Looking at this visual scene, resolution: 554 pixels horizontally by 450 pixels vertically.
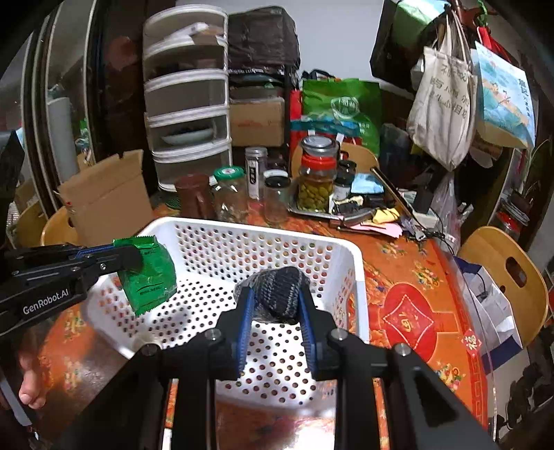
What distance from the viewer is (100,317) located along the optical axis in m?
0.16

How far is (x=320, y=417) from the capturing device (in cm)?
16.6

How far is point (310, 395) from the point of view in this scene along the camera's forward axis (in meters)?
0.19

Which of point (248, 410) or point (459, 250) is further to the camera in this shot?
point (459, 250)

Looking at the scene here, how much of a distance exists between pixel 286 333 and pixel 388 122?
107.3cm

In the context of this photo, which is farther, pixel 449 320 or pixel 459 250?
pixel 459 250

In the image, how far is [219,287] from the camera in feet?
1.02

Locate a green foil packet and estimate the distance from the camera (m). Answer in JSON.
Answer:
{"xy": [148, 273], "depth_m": 0.158}

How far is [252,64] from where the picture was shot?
2.106ft

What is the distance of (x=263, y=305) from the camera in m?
0.12

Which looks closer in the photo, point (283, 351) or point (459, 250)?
point (283, 351)

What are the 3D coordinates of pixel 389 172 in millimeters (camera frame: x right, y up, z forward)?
(552, 317, 897)

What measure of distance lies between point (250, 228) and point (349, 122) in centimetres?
79.0

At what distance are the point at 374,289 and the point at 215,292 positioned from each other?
9.94 inches

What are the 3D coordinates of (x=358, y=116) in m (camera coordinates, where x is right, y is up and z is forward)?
(0.364, 0.529, 0.774)

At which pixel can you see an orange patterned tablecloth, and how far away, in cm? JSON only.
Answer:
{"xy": [398, 277], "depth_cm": 33.8}

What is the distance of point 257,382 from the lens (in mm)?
199

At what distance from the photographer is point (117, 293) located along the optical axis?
198 millimetres

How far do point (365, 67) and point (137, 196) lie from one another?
1.21 m
